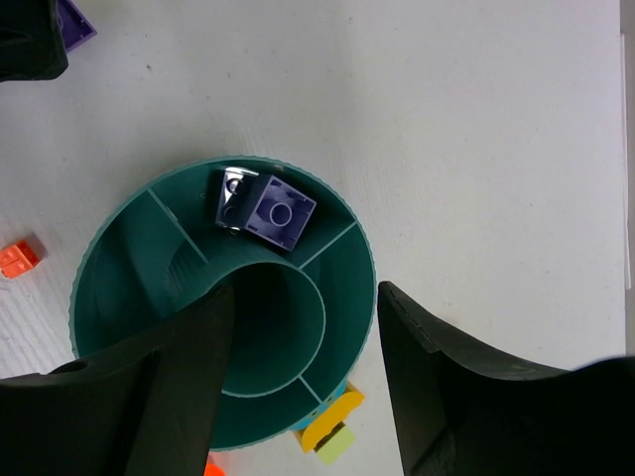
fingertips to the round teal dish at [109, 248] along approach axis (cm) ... 5.2
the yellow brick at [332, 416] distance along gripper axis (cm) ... 0.9
